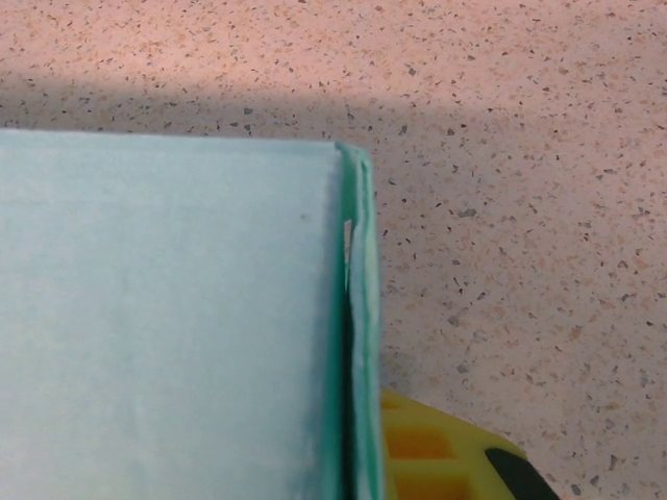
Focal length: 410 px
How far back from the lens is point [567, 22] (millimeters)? 190 mm
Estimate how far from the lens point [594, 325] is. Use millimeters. 148 mm
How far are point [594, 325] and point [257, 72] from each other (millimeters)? 181 mm
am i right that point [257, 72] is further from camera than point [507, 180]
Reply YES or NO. YES
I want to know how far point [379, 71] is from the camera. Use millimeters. 190 mm
